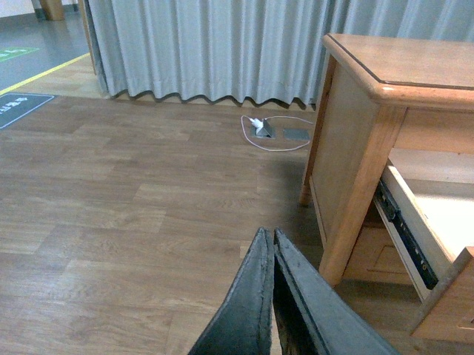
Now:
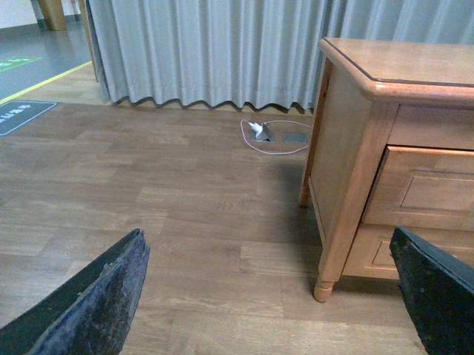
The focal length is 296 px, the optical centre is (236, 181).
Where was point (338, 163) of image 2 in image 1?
[340, 165]
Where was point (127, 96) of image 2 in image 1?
[125, 90]
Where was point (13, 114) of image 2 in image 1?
[10, 107]
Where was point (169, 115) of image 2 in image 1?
[168, 109]
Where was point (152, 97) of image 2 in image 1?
[152, 91]
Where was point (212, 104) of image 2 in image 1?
[213, 99]
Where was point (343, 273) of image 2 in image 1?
[343, 276]
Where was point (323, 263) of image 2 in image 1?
[323, 266]
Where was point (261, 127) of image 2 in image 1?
[261, 123]
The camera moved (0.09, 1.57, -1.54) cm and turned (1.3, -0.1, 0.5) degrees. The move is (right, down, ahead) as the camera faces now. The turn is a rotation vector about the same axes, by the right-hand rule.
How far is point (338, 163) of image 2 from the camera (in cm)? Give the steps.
Match in image 1: (340, 165)
Lens distortion: small
With the camera's turn undone = (340, 165) rotated by (-1.3, 0.1, -0.5) degrees = (340, 171)
Parallax in y = 171 - 163 = 8 px, too small to triangulate
Depth ~ 58.9 cm
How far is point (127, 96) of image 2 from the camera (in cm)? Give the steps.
Match in image 1: (125, 90)
Lens distortion: small
With the camera's turn undone = (125, 90) rotated by (-1.3, 0.1, -0.5) degrees = (126, 98)
Parallax in y = 98 - 96 = 2 px, too small to triangulate
Depth ~ 185.7 cm
